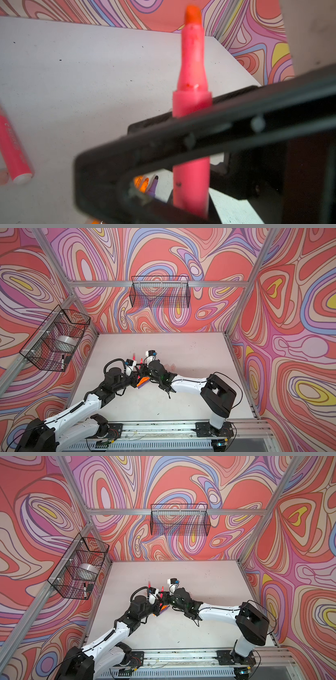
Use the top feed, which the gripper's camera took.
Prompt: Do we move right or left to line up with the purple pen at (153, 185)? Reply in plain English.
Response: Relative to the gripper, the purple pen at (153, 185) is on the left.

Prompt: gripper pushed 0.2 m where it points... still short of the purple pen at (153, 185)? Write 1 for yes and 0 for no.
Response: 0

